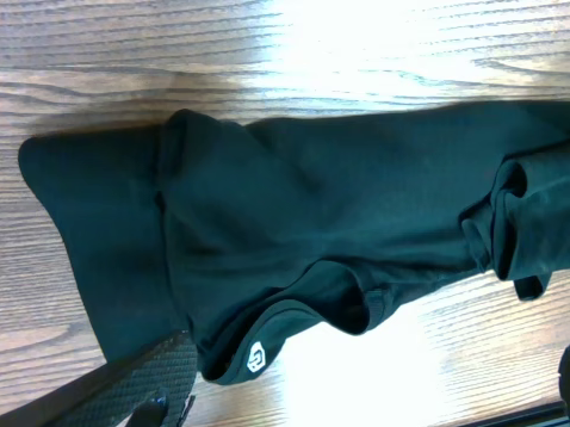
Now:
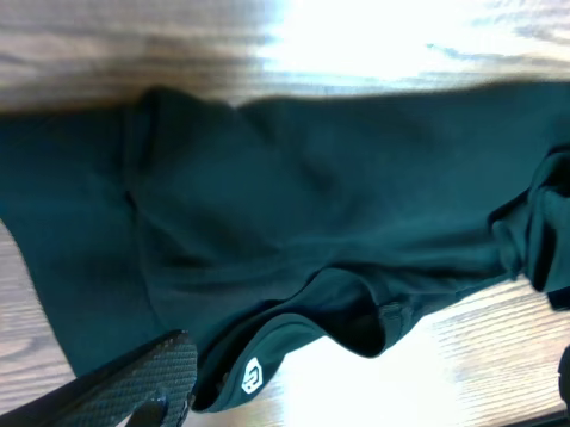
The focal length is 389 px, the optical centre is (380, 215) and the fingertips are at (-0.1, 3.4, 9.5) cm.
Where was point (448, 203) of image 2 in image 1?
[422, 204]
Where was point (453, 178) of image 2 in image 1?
[424, 182]
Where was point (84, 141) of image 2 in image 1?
[124, 154]
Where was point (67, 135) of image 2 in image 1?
[111, 150]
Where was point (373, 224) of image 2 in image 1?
[358, 222]
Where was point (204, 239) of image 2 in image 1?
[218, 231]
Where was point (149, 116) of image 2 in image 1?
[178, 134]
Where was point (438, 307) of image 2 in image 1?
[417, 295]
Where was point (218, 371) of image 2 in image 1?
[227, 350]
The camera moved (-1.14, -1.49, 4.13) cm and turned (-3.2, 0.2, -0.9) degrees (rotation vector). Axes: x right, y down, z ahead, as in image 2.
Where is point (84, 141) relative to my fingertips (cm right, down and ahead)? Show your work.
Same point in image 1: (124, 154)
Lens distortion: small
With the camera's turn undone = (124, 154) rotated by (3.2, -0.2, 0.9) degrees = (120, 127)
Parallax in x = 120 − 84 = 36 px
Pixels from centre = 120 − 380 = -260 px
Depth = (focal length × move right − pixels from centre × move ahead) ÷ parallax = (389 × (-1.14) − (-260) × 4.13) ÷ 36 = (-443.46 − (-1073.8)) ÷ 36 = 630.34 ÷ 36 = 17.5 cm
Right of the camera ≈ -13.6 cm
Down from the camera ≈ -3.4 cm
Offset = (right, down, depth) − fingertips = (-13.6, -3.4, 17.5) − (-0.1, 3.4, 9.5) = (-13.5, -6.8, 8.0) cm
Is that point where the fingertips would close? no
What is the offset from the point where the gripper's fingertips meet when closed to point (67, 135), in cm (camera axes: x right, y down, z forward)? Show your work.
Same point in image 1: (111, 150)
Lens distortion: small
With the camera's turn undone = (111, 150) rotated by (3.2, -0.2, 0.9) degrees = (107, 123)
Parallax in x = 107 − 67 = 40 px
Pixels from centre = 107 − 380 = -273 px
Depth = (focal length × move right − pixels from centre × move ahead) ÷ parallax = (389 × (-1.14) − (-273) × 4.13) ÷ 40 = (-443.46 − (-1127.49)) ÷ 40 = 684.03 ÷ 40 = 17.1 cm
Right of the camera ≈ -14.0 cm
Down from the camera ≈ -3.6 cm
Offset = (right, down, depth) − fingertips = (-14.0, -3.6, 17.1) − (-0.1, 3.4, 9.5) = (-13.9, -7.0, 7.6) cm
Is that point where the fingertips would close? no
